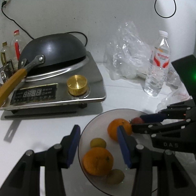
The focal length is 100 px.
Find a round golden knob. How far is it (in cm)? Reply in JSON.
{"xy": [77, 85], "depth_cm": 17.6}
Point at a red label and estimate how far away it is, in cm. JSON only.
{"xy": [158, 63], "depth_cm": 24.2}
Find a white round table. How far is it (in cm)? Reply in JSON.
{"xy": [36, 128], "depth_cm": 20.3}
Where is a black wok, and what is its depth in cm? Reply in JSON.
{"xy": [53, 50], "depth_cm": 25.2}
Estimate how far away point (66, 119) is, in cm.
23.0
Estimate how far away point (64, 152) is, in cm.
7.3
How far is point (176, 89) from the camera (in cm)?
36.0
